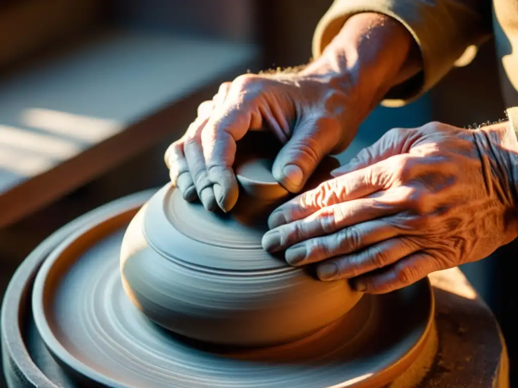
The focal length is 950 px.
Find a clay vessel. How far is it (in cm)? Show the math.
Pixel: (225, 265)
Edge pixels: (128, 228), (352, 317)
Size in pixels = sqrt((352 - 128)^2 + (317 - 228)^2) = 241 px
Real size ≈ 16.5 cm
Depth = focal length * real size / size in pixels = 950 * 16.5 / 241 = 65.0 cm
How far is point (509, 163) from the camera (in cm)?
67.6
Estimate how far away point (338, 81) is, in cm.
78.1
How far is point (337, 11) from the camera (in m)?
0.858
